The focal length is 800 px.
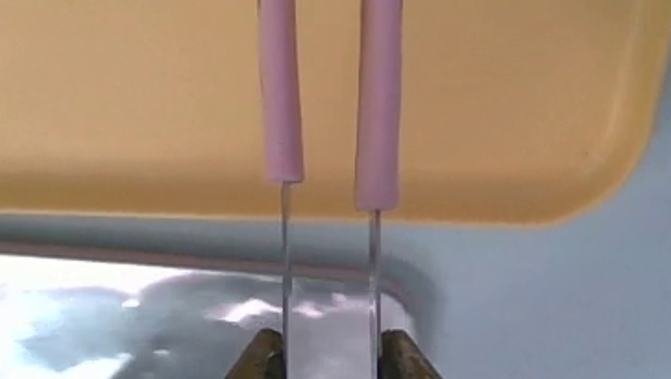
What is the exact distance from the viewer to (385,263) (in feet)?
0.912

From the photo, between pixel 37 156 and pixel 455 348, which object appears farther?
pixel 455 348

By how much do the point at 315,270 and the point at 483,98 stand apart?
0.082 m

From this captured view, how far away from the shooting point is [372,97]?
13.3 cm

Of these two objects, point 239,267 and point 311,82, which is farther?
point 239,267

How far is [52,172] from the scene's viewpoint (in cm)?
26.3

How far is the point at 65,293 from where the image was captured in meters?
0.284

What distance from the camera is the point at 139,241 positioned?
27.6 cm

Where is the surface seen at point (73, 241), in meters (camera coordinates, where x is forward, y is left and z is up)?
(0.276, 0.091, -0.018)

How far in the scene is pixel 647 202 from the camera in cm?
26.5

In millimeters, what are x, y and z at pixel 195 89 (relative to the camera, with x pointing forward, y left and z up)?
(250, 44, 31)

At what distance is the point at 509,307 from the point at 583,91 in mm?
83

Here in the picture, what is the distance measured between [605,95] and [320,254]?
106 millimetres

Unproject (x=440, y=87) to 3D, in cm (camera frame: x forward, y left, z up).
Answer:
(24.8, -3.2, 3.1)

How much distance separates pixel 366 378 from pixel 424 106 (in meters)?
0.109

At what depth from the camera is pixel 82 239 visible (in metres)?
0.276

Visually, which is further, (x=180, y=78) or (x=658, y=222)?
(x=658, y=222)

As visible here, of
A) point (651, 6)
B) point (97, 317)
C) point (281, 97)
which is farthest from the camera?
point (97, 317)

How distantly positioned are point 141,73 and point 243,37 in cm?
3.4

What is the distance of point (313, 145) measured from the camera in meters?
0.257

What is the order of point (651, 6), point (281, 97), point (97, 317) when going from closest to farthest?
point (281, 97) < point (651, 6) < point (97, 317)

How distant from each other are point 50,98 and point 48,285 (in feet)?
0.232

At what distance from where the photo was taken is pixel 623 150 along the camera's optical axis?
0.813 ft
